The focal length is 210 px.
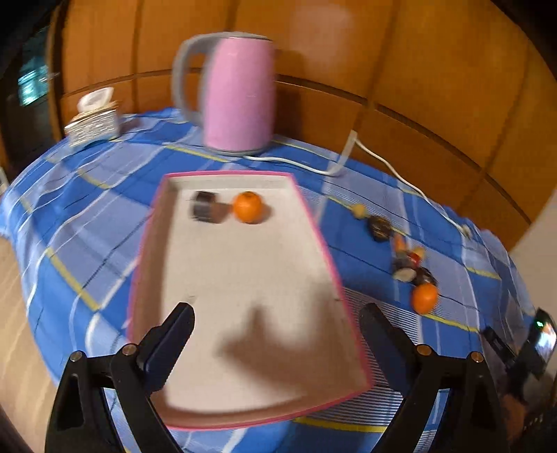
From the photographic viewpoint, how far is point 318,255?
0.23 m

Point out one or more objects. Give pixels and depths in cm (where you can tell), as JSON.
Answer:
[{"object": "pink-rimmed tray", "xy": [324, 251], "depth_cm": 22.4}, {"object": "tissue box", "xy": [93, 123]}, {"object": "dark fruit", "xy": [205, 211], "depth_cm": 23.9}, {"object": "pink kettle", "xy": [240, 94], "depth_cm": 29.5}]

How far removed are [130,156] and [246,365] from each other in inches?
17.74

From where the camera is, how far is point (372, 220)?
12.07 inches

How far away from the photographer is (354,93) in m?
0.39

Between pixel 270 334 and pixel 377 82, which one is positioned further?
pixel 377 82

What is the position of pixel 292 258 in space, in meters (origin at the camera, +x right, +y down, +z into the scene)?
(0.018, 0.018, 0.245)

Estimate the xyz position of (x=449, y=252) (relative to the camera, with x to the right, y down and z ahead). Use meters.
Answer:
(0.358, 0.021, 0.337)

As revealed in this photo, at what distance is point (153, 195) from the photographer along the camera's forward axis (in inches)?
11.18

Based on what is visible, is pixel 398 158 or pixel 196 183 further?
pixel 398 158

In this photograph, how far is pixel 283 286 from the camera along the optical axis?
21.9 centimetres

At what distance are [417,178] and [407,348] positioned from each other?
22.10 inches

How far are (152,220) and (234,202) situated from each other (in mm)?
102

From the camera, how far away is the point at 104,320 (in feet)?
0.50

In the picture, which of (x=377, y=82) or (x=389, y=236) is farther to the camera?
(x=377, y=82)

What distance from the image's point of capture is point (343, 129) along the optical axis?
458 millimetres

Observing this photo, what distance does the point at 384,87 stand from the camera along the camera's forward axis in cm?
35.0

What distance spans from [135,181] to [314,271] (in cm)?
32.6
